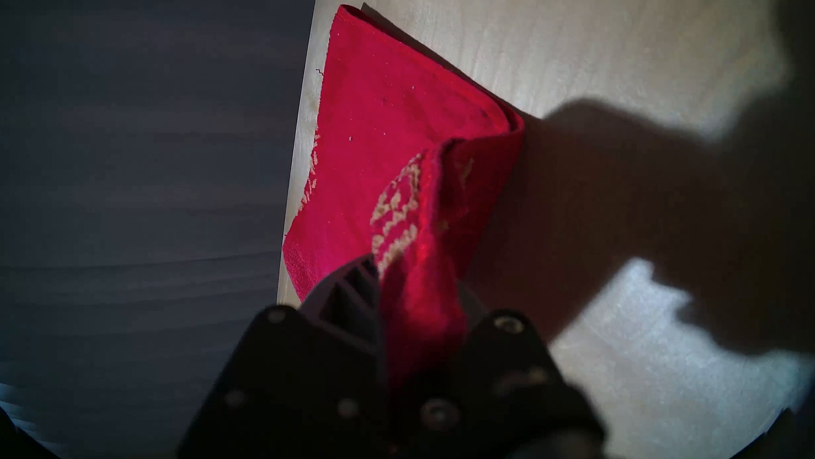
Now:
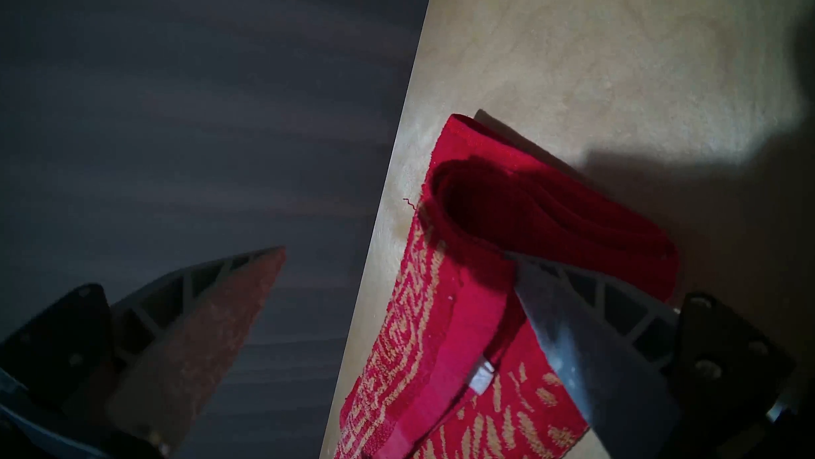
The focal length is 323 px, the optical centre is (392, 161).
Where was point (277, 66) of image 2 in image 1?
[221, 0]
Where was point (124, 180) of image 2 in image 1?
[91, 112]
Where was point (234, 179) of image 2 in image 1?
[189, 105]
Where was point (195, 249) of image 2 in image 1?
[159, 172]
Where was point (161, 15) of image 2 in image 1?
out of view
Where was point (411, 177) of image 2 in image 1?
[316, 68]
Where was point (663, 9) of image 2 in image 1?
out of view
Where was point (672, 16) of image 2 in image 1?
out of view
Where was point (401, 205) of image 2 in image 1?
[311, 89]
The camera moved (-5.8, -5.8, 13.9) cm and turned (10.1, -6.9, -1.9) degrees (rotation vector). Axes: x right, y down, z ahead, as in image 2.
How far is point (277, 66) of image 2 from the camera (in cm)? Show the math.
Same point in image 1: (221, 0)
Lens distortion: too large to triangulate
Estimated depth ≈ 71.3 cm
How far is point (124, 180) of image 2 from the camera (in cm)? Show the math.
Same point in image 1: (91, 112)
Lens distortion: too large to triangulate
Estimated depth ≈ 66.7 cm
